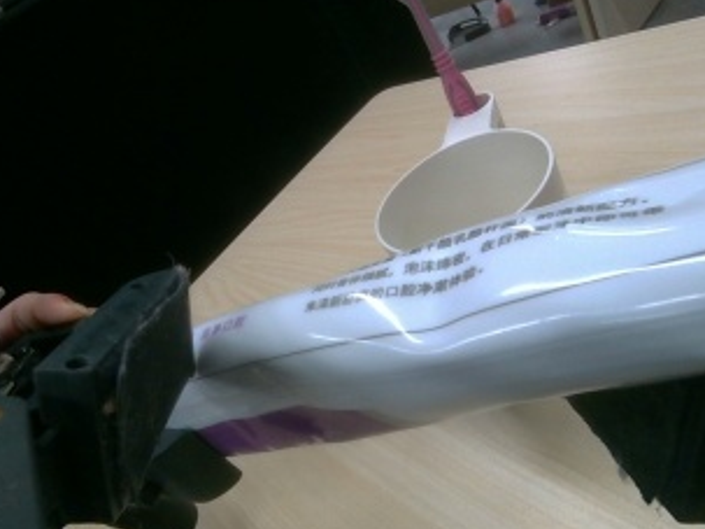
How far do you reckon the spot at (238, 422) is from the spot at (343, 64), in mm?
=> 1198 millimetres
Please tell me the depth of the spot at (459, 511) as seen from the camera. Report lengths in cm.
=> 21.4 centimetres
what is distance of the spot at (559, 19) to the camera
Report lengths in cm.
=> 204.0 centimetres
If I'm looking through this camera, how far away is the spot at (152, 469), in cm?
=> 11.2 centimetres
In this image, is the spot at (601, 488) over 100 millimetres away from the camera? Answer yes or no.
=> yes
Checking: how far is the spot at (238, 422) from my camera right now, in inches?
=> 4.1 inches
